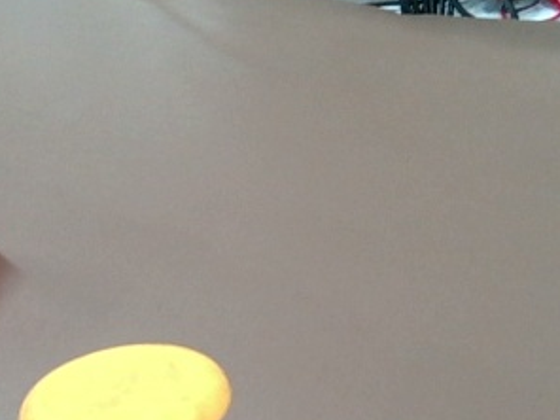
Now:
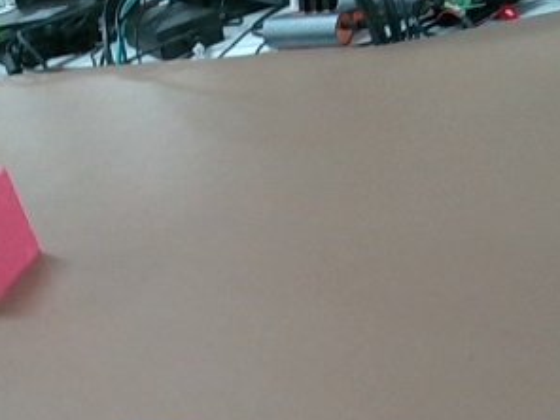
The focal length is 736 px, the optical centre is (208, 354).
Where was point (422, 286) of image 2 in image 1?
[393, 417]
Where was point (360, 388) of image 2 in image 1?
out of view
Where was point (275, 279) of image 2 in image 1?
[238, 360]
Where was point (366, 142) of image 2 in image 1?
[368, 170]
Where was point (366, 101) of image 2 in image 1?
[378, 103]
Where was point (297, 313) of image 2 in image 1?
out of view
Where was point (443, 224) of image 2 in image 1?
[431, 325]
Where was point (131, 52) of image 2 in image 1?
out of view
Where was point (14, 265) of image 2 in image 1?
out of view
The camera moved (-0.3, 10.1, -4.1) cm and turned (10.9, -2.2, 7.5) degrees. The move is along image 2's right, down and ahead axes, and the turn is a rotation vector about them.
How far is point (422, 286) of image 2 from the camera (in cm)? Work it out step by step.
In image 1: (393, 417)
Lens distortion: small
With the camera's turn undone = (393, 417) rotated by (-10.9, 2.2, -7.5) degrees = (446, 535)
Shift in y = 535 - 286 = 249 px
Pixels from centre = 535 - 354 = 181 px
Depth = (focal length * move down - pixels from centre * move ahead) / shift = (736 * 10.1 - 181 * (-4.1)) / 249 = (7433.6 - (-742.1)) / 249 = 8175.7 / 249 = 32.8 cm
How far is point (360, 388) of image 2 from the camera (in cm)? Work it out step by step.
In image 1: out of view, so can't triangulate
Depth ~ 28.4 cm
